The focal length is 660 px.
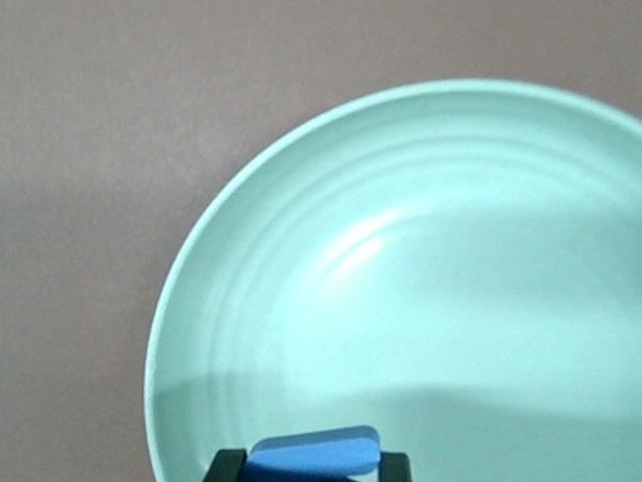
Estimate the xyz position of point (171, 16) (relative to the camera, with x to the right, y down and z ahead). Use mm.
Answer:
(-52, -78, 231)

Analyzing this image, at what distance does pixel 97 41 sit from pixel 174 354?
4.49 inches

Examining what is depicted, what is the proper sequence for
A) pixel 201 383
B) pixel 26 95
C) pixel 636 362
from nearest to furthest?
pixel 636 362
pixel 201 383
pixel 26 95

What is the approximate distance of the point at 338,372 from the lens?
0.222 metres

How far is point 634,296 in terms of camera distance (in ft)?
0.654

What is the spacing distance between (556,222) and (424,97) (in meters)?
0.058

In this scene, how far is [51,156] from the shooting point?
0.243m

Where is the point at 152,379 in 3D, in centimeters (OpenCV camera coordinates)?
(-5.4, 4.4, 21.1)

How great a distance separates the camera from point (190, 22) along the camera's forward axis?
0.230 meters

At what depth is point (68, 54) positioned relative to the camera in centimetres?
24.0

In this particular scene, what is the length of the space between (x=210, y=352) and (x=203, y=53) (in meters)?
0.103

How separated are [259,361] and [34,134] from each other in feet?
0.383

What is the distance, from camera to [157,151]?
0.235 metres

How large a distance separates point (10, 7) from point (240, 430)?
0.172 metres

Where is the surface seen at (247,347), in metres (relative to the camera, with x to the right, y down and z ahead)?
(-0.025, 0.036, 0.224)

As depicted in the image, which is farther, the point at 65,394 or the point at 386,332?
the point at 65,394

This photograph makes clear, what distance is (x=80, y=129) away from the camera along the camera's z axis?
240mm

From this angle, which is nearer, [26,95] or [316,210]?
[316,210]

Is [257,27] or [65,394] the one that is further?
[65,394]

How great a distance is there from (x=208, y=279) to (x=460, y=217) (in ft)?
0.277

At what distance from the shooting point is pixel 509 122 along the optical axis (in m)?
0.195

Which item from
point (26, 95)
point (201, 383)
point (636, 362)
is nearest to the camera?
point (636, 362)

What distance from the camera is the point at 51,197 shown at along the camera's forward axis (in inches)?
9.60
